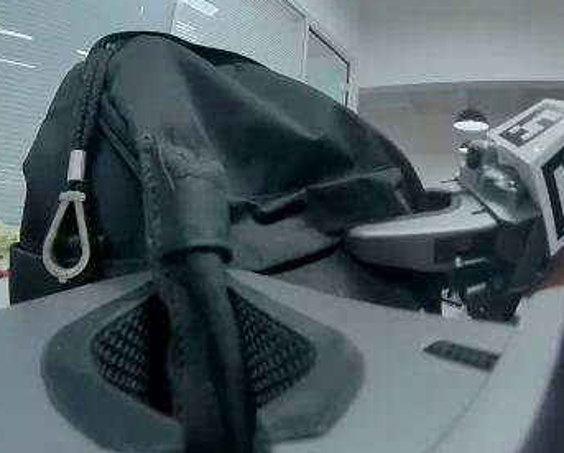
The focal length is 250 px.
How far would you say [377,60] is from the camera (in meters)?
2.304

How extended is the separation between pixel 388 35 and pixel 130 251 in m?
3.111

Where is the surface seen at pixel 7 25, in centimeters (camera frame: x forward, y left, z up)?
(30.0, 89.3, 63.9)

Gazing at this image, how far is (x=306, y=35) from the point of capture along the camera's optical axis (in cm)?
159.4

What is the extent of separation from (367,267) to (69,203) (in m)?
0.192

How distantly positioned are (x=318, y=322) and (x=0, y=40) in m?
1.125

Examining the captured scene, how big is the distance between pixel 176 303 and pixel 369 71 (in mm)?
2944

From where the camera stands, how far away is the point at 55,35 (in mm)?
453

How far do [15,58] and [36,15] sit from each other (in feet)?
0.632

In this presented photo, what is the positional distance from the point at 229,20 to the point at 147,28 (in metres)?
0.535

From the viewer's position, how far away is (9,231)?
45.4 centimetres

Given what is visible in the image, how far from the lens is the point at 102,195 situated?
0.101 meters

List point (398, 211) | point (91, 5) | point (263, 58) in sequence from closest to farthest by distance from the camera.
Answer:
point (398, 211) → point (91, 5) → point (263, 58)

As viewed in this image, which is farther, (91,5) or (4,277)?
(91,5)

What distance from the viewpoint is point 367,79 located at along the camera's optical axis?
239.1 cm

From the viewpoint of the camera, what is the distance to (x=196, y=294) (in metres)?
0.092

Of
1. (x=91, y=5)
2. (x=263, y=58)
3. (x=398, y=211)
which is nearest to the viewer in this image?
(x=398, y=211)

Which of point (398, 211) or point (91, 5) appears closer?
point (398, 211)

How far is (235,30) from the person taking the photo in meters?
1.108

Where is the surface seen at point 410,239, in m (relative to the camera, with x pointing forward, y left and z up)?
(0.181, -0.089, -0.012)

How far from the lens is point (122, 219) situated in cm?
10.6

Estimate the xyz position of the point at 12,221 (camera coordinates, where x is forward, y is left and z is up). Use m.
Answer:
(0.575, 0.948, -0.062)

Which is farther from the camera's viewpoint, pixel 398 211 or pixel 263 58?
pixel 263 58
